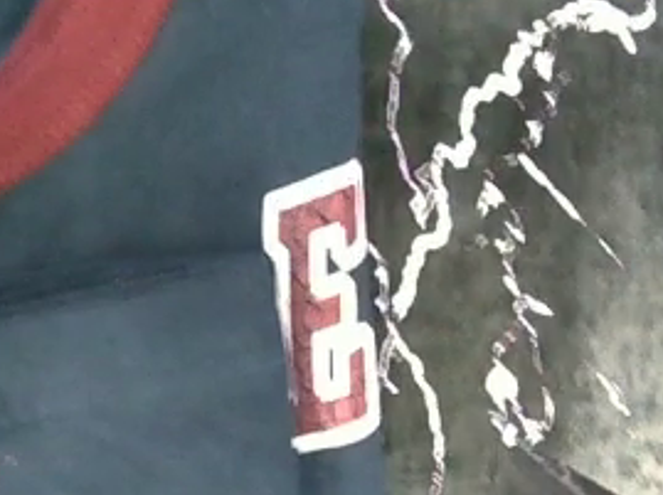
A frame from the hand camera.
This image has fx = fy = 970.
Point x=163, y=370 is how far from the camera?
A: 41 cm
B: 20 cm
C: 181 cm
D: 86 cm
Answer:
B
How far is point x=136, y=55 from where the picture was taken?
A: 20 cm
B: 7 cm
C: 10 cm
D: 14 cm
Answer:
A
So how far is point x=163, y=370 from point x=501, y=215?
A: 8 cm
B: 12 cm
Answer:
A
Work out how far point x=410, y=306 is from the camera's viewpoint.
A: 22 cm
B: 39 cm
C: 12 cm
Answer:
A
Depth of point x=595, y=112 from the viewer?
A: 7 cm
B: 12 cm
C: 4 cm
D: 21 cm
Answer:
D
